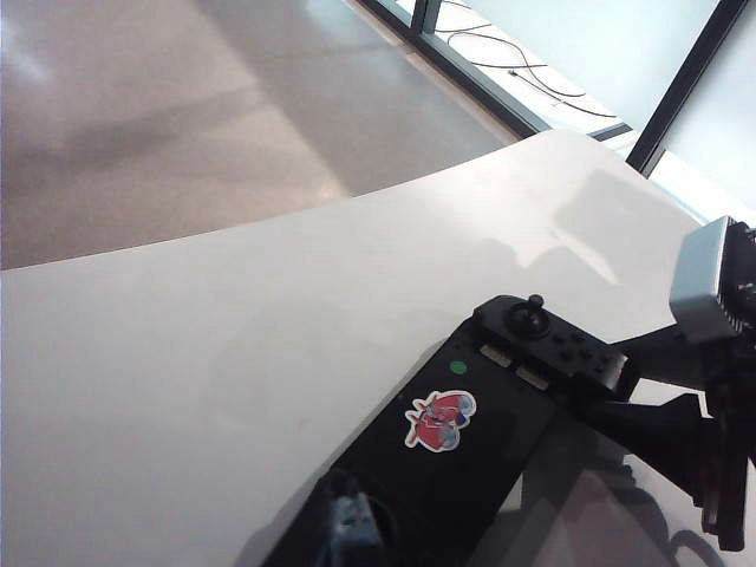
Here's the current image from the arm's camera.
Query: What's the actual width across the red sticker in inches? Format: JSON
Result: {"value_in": 1.3}
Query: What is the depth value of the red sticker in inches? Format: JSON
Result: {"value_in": 12.0}
